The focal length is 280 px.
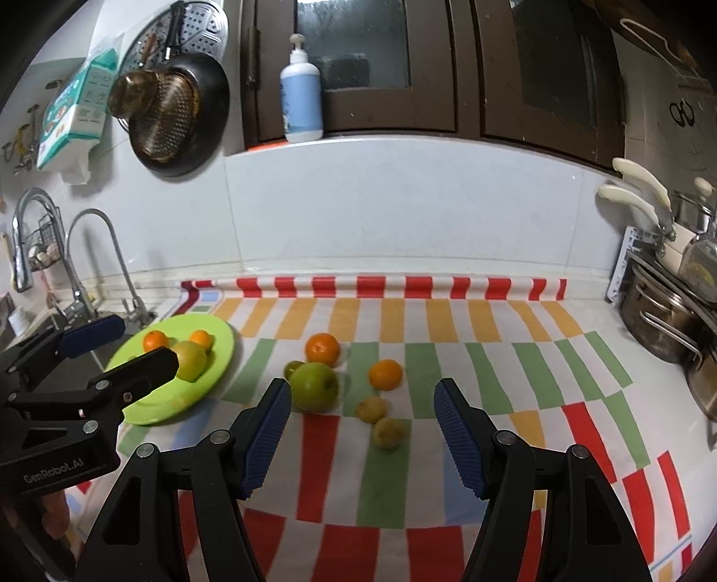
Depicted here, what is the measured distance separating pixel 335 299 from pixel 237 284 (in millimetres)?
177

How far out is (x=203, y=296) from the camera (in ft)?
1.555

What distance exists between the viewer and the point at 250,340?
1.188ft

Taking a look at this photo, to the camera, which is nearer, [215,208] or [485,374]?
[485,374]

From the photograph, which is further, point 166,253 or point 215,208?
point 166,253

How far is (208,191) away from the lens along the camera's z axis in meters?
0.384

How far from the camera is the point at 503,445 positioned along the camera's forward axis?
0.223ft

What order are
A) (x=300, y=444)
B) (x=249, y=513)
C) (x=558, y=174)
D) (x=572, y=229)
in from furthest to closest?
1. (x=572, y=229)
2. (x=558, y=174)
3. (x=300, y=444)
4. (x=249, y=513)

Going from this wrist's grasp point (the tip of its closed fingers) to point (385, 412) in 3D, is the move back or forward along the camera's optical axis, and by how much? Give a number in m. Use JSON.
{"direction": "forward", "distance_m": 0.114}

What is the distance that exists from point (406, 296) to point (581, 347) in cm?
29.0

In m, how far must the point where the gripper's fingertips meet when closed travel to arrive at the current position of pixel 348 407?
0.152

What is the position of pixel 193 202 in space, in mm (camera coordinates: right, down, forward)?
(-297, -186, 395)

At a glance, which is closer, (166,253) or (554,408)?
(554,408)

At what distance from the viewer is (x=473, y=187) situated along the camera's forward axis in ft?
1.180

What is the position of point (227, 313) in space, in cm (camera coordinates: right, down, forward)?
(-22.7, 0.8, 42.6)

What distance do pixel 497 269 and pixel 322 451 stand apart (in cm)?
37.9

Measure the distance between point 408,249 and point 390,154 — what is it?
0.151m

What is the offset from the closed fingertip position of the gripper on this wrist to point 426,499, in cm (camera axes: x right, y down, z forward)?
(5.0, 11.8, 4.9)

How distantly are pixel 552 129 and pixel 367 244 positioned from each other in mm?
413

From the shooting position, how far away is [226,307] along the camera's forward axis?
1.447 feet

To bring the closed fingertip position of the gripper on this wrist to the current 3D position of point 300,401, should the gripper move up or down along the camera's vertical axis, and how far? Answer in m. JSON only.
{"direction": "down", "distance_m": 0.053}

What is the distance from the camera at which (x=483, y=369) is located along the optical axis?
0.299 m

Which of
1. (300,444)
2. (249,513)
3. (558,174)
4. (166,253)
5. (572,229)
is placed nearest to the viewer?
(249,513)

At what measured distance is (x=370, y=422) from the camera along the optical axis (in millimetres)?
243

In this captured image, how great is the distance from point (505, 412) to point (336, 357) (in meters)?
0.194

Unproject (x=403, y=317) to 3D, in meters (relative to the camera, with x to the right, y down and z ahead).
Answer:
(0.060, 0.014, 0.396)

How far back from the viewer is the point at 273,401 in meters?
0.096
